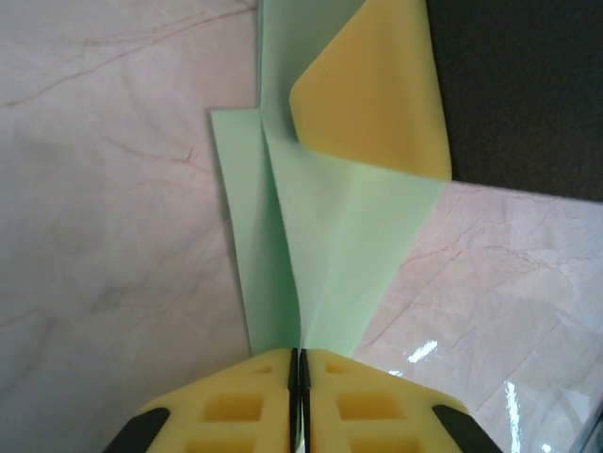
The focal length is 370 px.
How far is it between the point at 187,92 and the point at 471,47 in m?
0.055

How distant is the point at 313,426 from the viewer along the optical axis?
0.190 feet

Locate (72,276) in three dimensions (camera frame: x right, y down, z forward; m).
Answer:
(-0.041, 0.009, 0.068)

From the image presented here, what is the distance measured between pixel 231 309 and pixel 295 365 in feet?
0.065

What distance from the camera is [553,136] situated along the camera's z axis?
54mm

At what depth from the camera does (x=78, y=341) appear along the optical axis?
0.226 feet

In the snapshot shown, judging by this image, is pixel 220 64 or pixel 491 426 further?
pixel 491 426

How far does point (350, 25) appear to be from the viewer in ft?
0.211

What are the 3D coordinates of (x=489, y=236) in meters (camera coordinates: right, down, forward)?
(0.083, 0.004, 0.157)

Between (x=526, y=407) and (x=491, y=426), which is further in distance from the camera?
(x=526, y=407)

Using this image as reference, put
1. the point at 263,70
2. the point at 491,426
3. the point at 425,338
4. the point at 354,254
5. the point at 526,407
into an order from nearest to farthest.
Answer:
the point at 263,70 < the point at 354,254 < the point at 425,338 < the point at 491,426 < the point at 526,407

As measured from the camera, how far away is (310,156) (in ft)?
0.314

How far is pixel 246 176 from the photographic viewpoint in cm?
8.7

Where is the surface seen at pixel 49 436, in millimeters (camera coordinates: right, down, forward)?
(-45, 38, 67)

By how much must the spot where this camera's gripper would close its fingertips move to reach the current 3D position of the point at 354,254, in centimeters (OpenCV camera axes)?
(1.6, -2.7, 1.6)

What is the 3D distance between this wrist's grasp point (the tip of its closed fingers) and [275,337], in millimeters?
10

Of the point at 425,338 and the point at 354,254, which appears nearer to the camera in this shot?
the point at 354,254

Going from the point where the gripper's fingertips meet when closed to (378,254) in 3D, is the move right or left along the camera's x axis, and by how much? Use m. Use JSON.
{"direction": "right", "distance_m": 0.025}

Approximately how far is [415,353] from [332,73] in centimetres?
10.2

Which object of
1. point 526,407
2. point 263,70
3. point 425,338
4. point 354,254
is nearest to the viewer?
point 263,70

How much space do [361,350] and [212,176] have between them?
0.071m

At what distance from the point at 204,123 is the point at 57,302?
0.046m

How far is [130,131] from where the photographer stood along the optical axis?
72mm

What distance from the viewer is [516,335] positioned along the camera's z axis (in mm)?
180

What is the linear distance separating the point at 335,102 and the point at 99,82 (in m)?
0.045

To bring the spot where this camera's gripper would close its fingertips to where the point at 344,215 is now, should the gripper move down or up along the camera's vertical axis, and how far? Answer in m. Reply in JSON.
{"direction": "up", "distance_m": 0.039}

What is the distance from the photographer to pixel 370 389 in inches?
2.71
